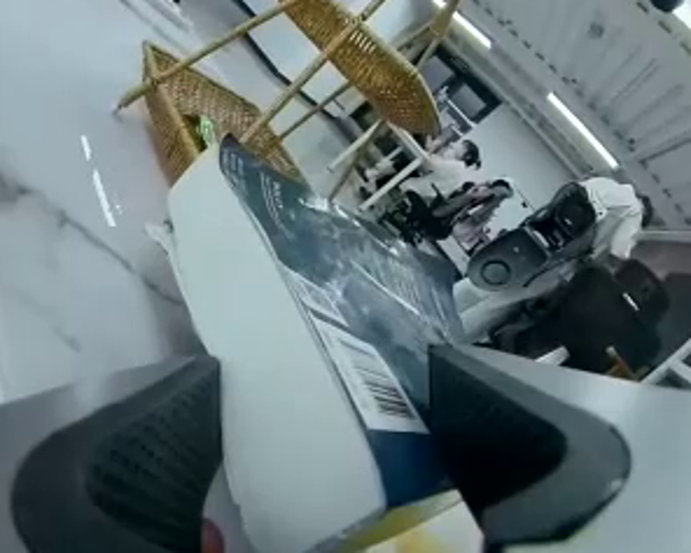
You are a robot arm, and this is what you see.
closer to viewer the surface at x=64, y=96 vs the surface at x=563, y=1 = the surface at x=64, y=96
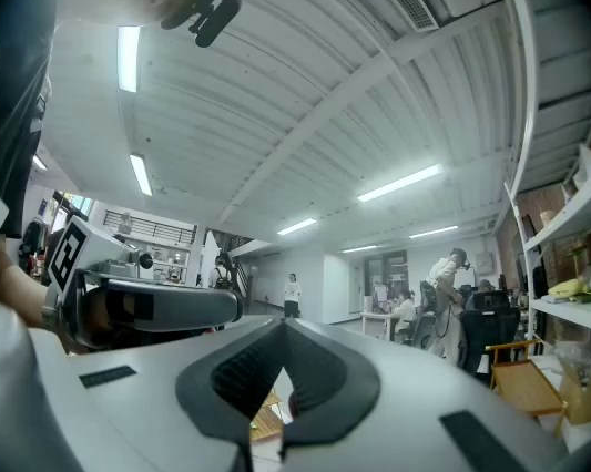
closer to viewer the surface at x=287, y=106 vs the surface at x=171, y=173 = the surface at x=287, y=106
